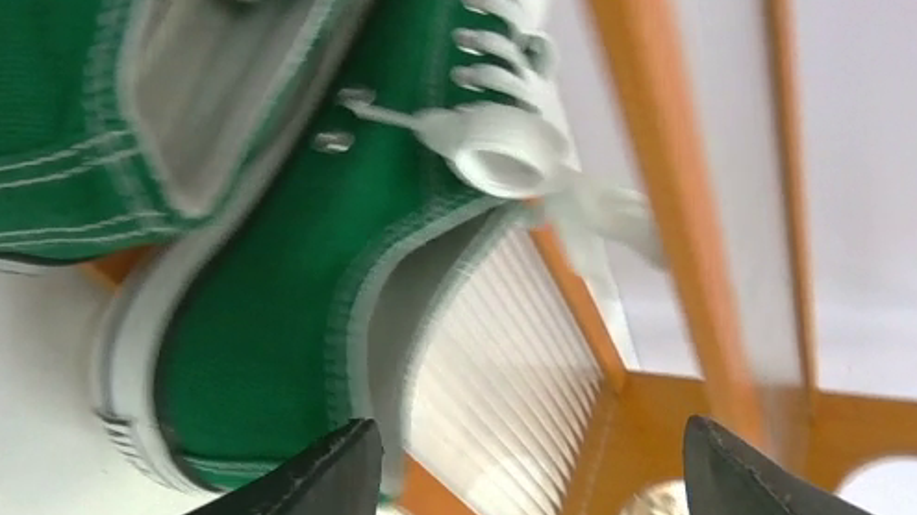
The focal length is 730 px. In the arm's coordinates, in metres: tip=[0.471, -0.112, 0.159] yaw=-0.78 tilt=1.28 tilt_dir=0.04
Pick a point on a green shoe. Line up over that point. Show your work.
Green shoe: at (278, 325)
Going straight down, the gripper lands at: (97, 395)
Offset right in the picture: about -0.005 m (measured in the arm's xy plane; from this camera angle, the point appears right of the landing spot)
Offset up in the picture: about 0.022 m
Picture right, in the arm's axes = (cos(yaw), sin(yaw)) = (cos(-0.78), sin(-0.78)) = (0.711, -0.703)
Picture up, in the arm's axes = (-sin(yaw), cos(yaw)) = (0.703, 0.711)
Move = offset right * picture right + offset up * picture up = -0.005 * (0.711, -0.703) + 0.022 * (0.703, 0.711) = (0.012, 0.019) m
Goal = tip + move = (0.471, -0.112) + (0.012, 0.019) = (0.483, -0.093) m
Length of the move = sqrt(0.012^2 + 0.019^2) = 0.022 m
Lined up before the move (within 0.02 m)? 0.022 >= 0.02, so no
